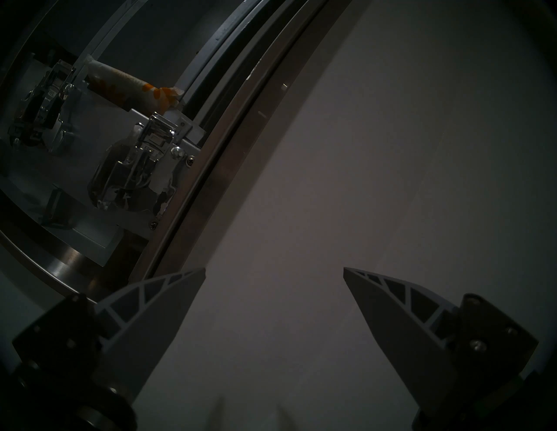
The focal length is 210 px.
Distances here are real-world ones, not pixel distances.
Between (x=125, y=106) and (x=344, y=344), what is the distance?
42.2 centimetres

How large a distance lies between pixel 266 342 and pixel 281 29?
39.4 cm

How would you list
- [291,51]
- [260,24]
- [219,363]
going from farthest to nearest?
[219,363] → [291,51] → [260,24]

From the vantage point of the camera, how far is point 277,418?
310mm

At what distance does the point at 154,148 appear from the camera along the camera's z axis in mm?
173

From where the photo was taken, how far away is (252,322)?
277mm

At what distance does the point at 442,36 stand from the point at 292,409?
0.732 metres

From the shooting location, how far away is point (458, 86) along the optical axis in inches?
12.26

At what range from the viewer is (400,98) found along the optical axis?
0.934ft

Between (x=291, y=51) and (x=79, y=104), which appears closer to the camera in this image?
(x=79, y=104)

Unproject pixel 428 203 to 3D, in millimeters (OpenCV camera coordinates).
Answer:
(235, -15, 301)

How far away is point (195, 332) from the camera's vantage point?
0.259 m

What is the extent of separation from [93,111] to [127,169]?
72 mm

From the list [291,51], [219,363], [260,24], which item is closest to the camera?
[260,24]

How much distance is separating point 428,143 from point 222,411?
54.6cm

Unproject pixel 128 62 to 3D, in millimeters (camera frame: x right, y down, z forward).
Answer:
(-182, -189, 219)

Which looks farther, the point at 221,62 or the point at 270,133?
the point at 270,133

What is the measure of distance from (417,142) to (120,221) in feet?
1.317

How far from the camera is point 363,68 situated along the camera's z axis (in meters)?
0.264

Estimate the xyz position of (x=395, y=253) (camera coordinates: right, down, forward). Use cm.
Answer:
(18.1, 6.0, 30.5)

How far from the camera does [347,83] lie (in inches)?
10.27

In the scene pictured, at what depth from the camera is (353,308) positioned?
0.313 m

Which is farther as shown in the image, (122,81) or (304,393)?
(304,393)
